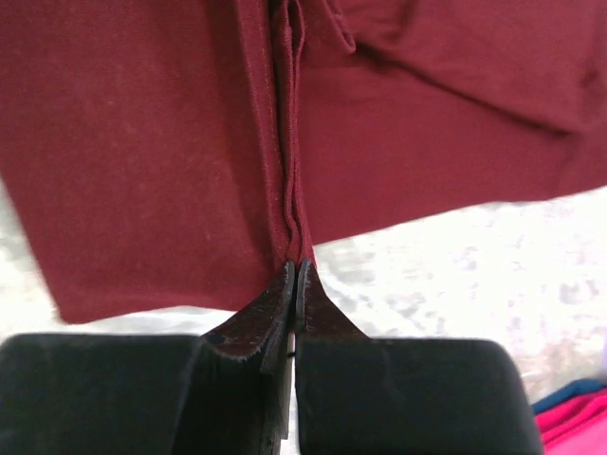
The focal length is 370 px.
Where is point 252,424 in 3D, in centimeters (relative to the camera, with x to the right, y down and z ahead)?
(-0.9, 3.2, 6.0)

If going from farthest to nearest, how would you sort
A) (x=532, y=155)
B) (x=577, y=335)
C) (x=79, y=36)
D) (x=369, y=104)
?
(x=577, y=335) > (x=532, y=155) > (x=369, y=104) > (x=79, y=36)

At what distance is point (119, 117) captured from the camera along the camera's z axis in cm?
18.6

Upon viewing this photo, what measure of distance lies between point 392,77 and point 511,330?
0.884 ft

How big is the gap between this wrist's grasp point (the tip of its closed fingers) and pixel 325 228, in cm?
10.2

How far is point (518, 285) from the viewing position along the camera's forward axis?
342 millimetres

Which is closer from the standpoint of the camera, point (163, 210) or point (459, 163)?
point (163, 210)

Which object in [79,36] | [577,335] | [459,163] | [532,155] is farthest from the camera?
[577,335]

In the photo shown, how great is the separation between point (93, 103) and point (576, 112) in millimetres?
331

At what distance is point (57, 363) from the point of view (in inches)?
1.28

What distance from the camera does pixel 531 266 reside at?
0.342 m

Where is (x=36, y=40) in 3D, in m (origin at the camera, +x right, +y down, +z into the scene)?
(-0.124, -0.084, 0.166)

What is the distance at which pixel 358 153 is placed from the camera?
24.3cm

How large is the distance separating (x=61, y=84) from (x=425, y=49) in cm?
20.0

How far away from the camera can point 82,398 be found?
3.1 cm

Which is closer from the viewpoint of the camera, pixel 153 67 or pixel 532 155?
pixel 153 67

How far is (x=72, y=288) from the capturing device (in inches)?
7.84

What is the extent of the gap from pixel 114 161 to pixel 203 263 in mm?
71

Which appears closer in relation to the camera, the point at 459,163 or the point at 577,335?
the point at 459,163

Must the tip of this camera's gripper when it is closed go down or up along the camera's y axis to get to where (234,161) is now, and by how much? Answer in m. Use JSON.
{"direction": "up", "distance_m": 0.053}

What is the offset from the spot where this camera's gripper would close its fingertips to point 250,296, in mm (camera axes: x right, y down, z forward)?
(-30, 24, 73)

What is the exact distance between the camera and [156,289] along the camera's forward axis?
0.209m

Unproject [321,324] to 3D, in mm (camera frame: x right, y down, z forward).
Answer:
(3, 23, 85)

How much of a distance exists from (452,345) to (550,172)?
1.113 feet

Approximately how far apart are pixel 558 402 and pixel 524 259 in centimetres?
19.0

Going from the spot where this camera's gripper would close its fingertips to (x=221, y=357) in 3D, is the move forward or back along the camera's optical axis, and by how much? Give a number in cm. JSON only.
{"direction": "back", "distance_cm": 10.7}

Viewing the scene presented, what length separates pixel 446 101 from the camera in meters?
0.253
